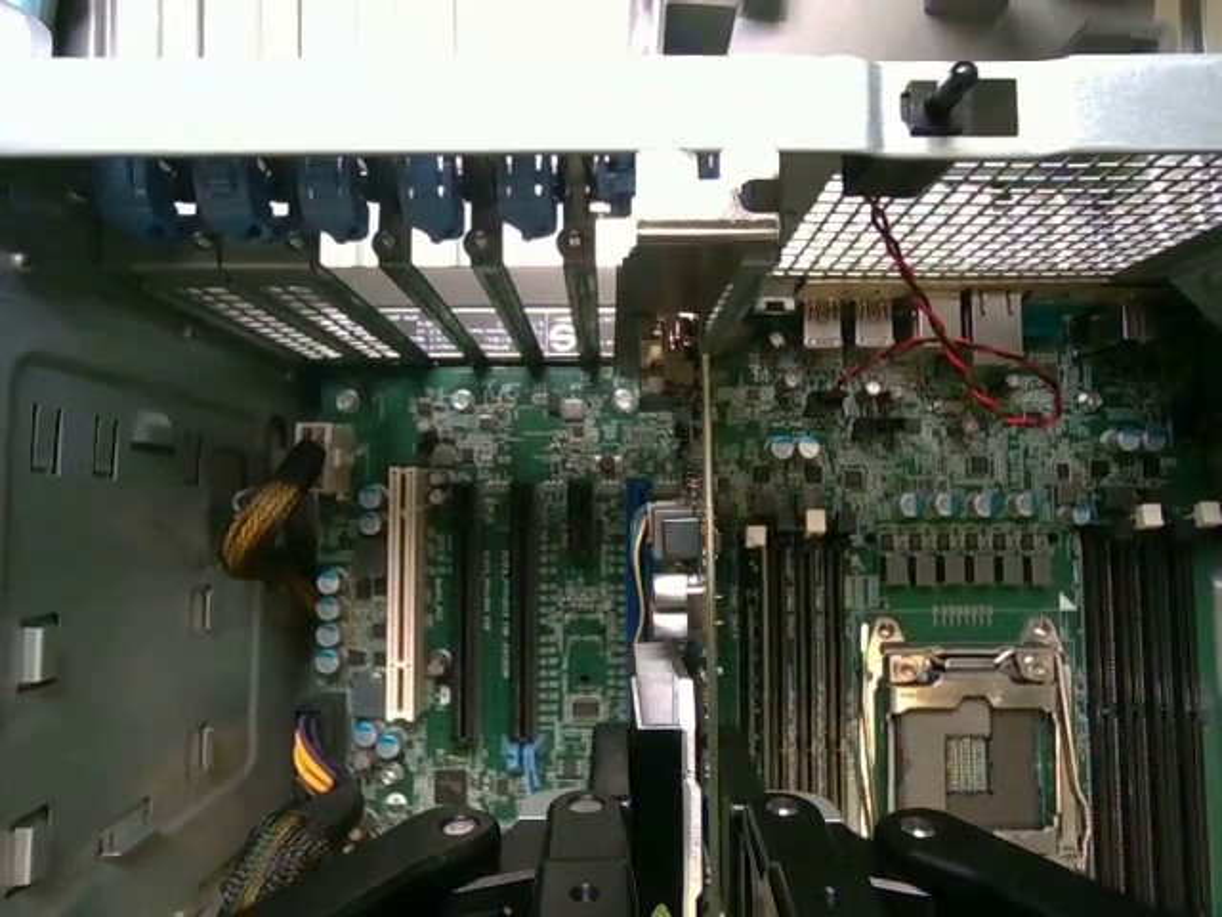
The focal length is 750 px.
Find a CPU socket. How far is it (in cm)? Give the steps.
Pixel: (967, 738)
Edges: (862, 743), (1075, 743)
Span in pixels = 1075 - 862 = 213 px
Physical span ≈ 7.6 cm
Distance from the camera = focal length × physical span / span in pixels = 750 × 7.6 / 213 = 26.8 cm
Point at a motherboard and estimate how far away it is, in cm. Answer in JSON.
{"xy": [955, 480], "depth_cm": 27.1}
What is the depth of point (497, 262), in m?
0.168
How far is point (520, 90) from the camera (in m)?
0.125
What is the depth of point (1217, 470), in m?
0.266
